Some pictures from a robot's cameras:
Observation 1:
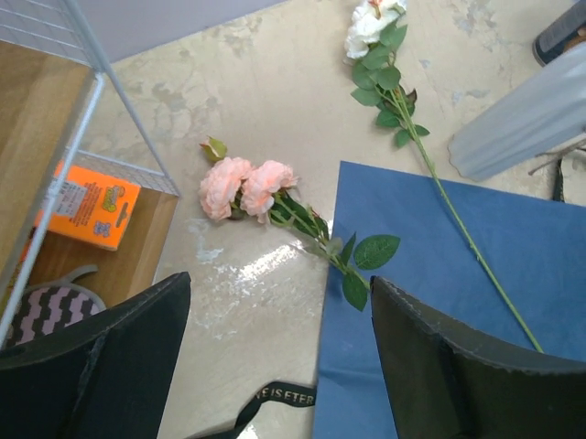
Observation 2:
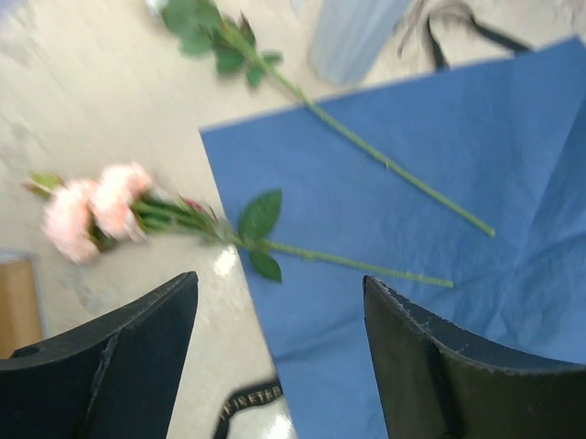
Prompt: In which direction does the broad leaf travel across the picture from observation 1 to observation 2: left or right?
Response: left

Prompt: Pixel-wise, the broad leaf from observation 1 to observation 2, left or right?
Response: left

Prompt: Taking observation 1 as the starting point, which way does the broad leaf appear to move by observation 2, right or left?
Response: left

